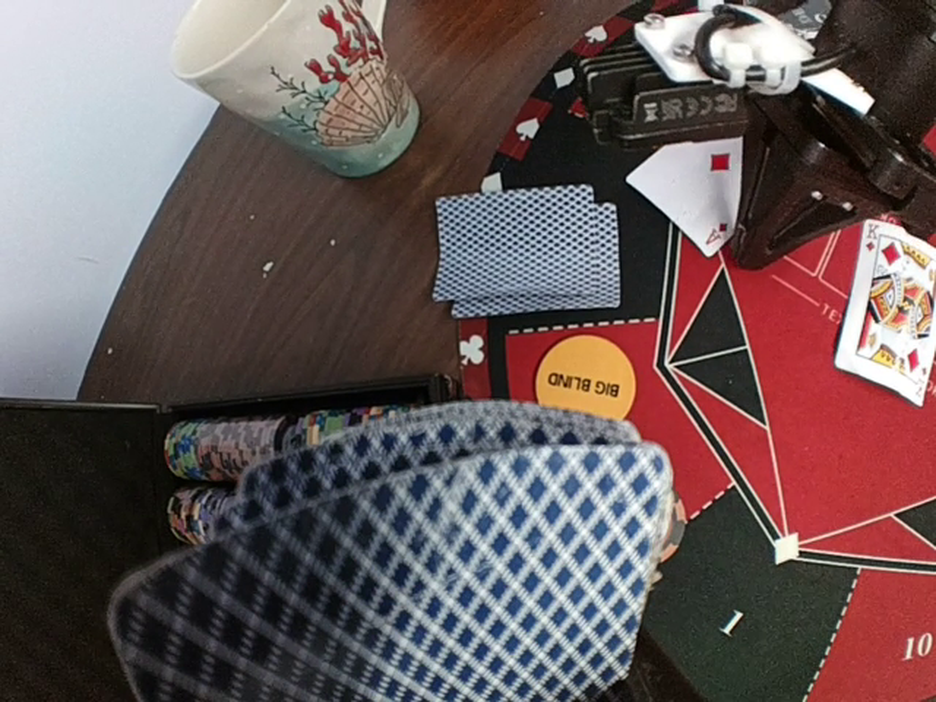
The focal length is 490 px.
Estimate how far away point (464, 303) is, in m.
0.25
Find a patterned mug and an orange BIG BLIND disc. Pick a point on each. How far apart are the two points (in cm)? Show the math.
Patterned mug: pixel (300, 66), depth ≈ 18.5 cm
Orange BIG BLIND disc: pixel (585, 376), depth ≈ 23.2 cm
Offset in the image plane ≈ 19.3 cm
Depth offset = 23.2 - 18.5 = 4.7 cm
Distance = sqrt(offset in the image plane^2 + depth offset^2) = sqrt(19.3^2 + 4.7^2) = 19.9 cm
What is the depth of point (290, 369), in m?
0.29
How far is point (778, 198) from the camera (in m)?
0.16
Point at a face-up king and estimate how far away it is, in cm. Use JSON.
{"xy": [889, 307], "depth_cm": 18.5}
